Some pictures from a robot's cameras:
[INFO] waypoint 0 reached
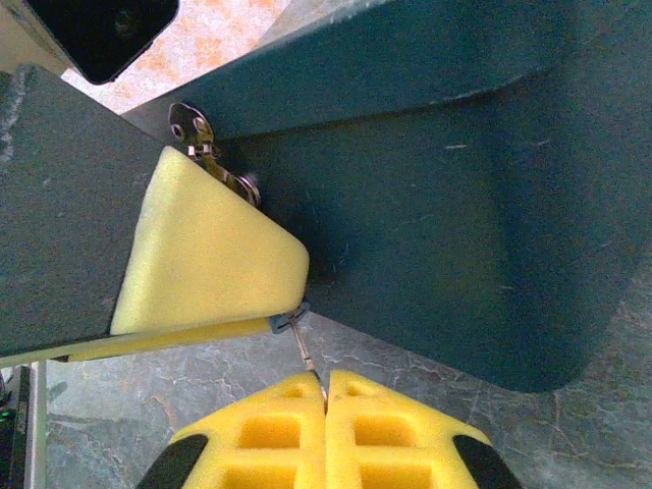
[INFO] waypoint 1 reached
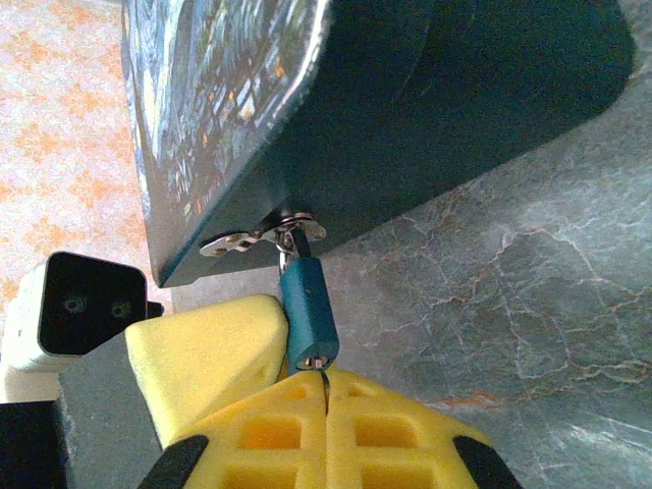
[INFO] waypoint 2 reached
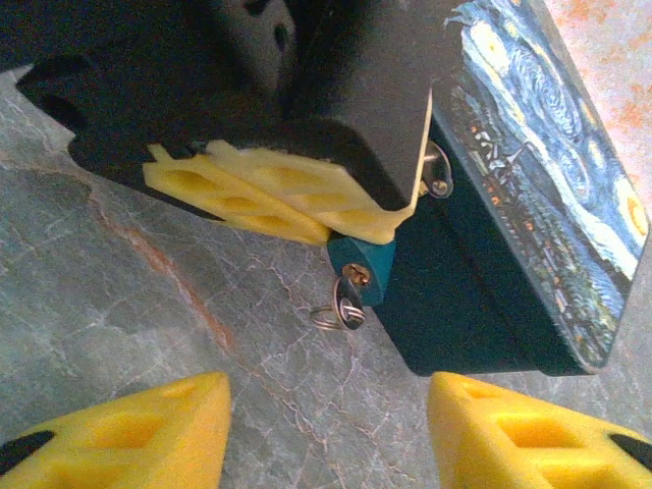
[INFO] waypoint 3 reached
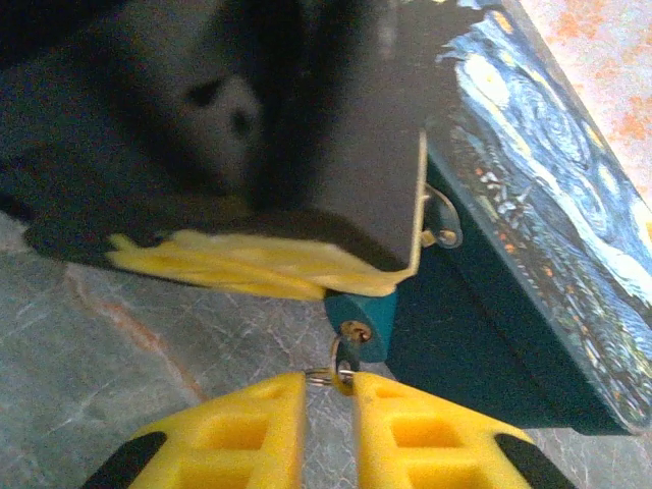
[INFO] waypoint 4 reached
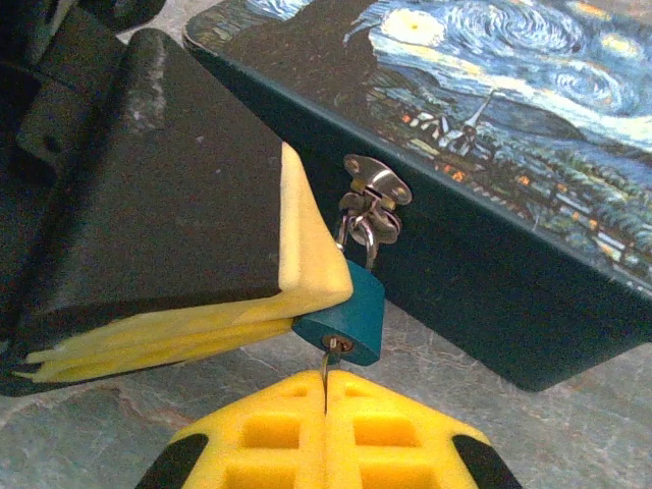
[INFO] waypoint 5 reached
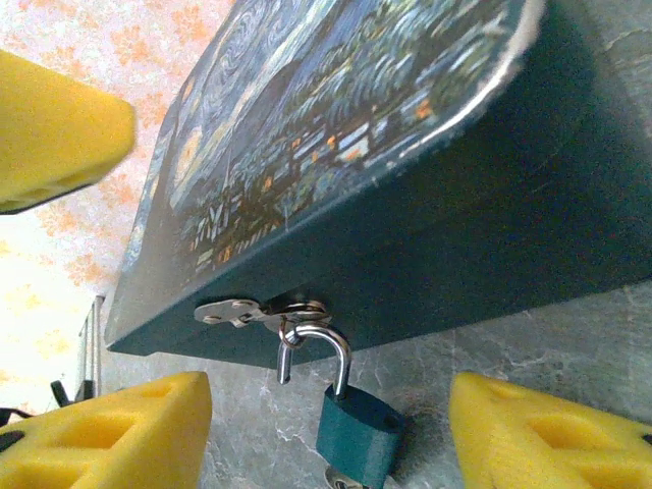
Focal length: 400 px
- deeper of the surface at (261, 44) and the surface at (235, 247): the surface at (261, 44)
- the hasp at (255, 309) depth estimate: 9.6 cm
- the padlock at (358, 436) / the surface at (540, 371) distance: 5.1 cm
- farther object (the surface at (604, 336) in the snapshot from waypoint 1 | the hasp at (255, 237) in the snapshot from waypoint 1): the hasp at (255, 237) in the snapshot from waypoint 1
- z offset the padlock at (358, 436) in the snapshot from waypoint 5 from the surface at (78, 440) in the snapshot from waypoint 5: 4.0 cm
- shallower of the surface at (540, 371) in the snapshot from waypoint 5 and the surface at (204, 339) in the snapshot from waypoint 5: the surface at (540, 371) in the snapshot from waypoint 5
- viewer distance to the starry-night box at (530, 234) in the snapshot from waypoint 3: 11.9 cm
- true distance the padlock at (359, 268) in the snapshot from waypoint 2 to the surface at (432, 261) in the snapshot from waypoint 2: 4.6 cm
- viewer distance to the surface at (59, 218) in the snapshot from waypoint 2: 11.9 cm
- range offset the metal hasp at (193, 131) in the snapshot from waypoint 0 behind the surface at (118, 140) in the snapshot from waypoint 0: 3.0 cm
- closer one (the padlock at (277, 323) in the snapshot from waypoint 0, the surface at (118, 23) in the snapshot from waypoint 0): the padlock at (277, 323) in the snapshot from waypoint 0
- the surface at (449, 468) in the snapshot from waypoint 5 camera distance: 10.9 cm
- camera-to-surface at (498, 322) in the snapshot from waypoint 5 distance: 11.1 cm
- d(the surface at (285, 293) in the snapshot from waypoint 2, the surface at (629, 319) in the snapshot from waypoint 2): 32.5 cm
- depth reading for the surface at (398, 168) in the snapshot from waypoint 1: 9.1 cm
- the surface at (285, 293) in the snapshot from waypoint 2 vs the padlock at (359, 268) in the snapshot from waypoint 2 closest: the padlock at (359, 268) in the snapshot from waypoint 2
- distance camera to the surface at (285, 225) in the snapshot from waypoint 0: 10.5 cm
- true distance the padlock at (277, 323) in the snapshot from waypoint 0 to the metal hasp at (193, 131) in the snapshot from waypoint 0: 5.5 cm
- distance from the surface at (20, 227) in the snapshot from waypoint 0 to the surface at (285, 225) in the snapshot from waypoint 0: 5.6 cm
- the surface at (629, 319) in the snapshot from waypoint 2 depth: 33.2 cm
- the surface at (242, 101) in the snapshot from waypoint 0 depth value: 8.4 cm
